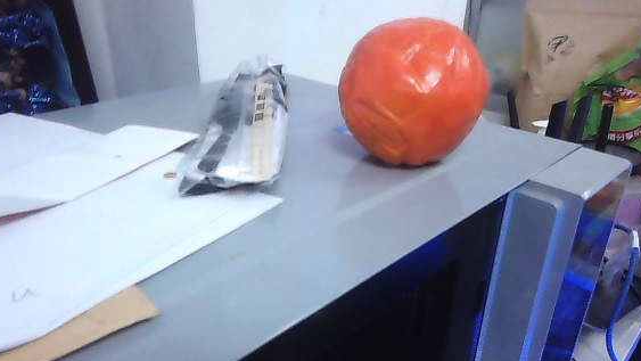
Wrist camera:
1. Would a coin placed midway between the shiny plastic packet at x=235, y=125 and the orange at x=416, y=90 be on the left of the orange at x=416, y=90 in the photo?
yes
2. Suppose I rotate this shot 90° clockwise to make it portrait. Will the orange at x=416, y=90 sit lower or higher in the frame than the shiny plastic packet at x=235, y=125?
lower
